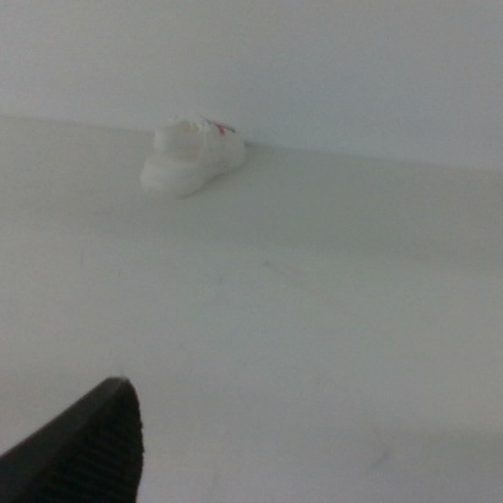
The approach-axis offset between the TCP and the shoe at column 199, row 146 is 424 mm.
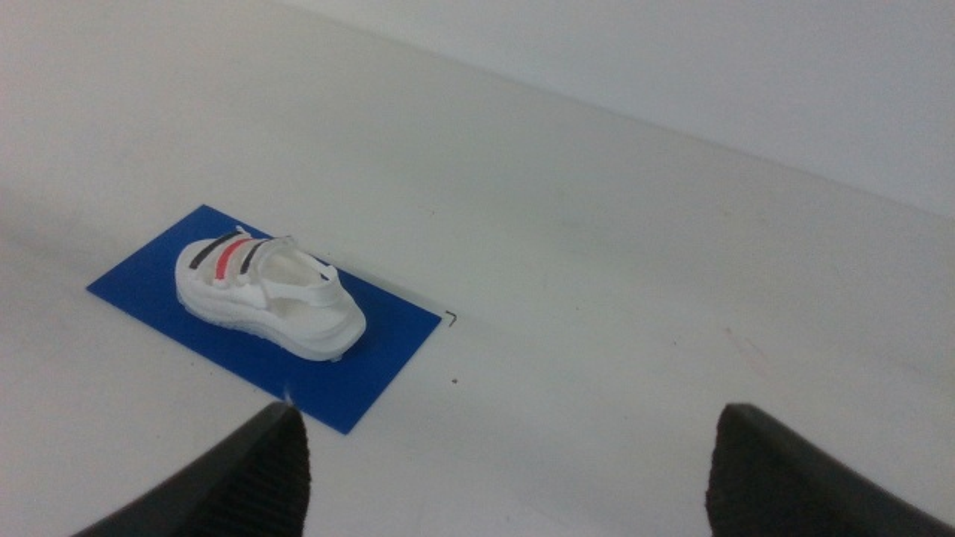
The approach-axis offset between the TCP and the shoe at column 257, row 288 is 239 mm.
